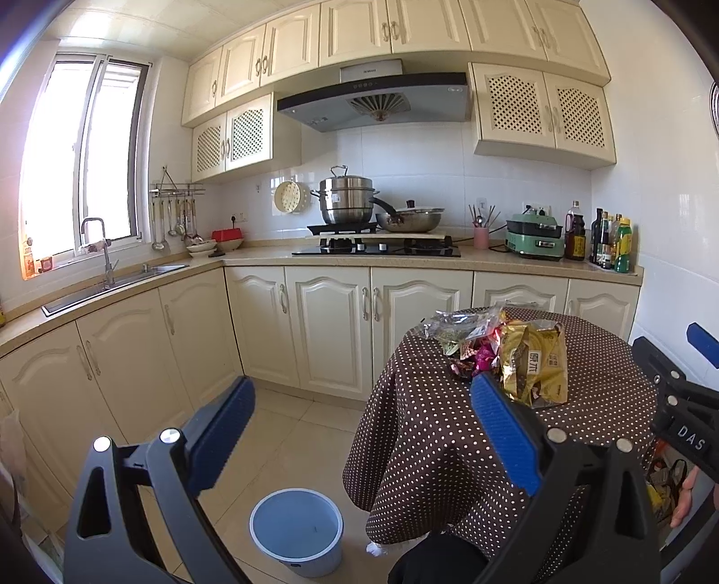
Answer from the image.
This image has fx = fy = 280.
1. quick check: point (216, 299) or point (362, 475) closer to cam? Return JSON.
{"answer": "point (362, 475)"}
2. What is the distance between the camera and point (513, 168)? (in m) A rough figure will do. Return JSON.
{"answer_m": 1.26}
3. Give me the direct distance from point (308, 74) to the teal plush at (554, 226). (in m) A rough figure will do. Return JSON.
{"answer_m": null}
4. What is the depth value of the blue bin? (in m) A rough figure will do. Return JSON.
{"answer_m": 0.64}
